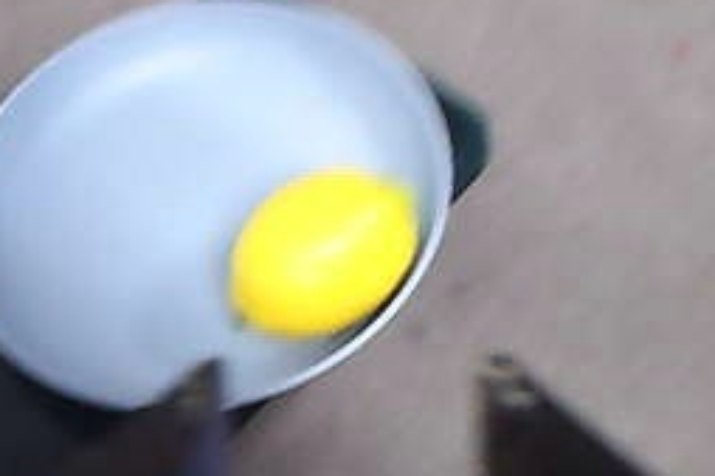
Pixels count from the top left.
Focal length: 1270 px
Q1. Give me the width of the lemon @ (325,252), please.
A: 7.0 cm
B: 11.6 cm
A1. A

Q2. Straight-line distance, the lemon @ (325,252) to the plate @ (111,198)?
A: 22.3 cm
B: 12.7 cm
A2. B

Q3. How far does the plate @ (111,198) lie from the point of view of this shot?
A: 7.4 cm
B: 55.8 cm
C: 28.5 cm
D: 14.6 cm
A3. B

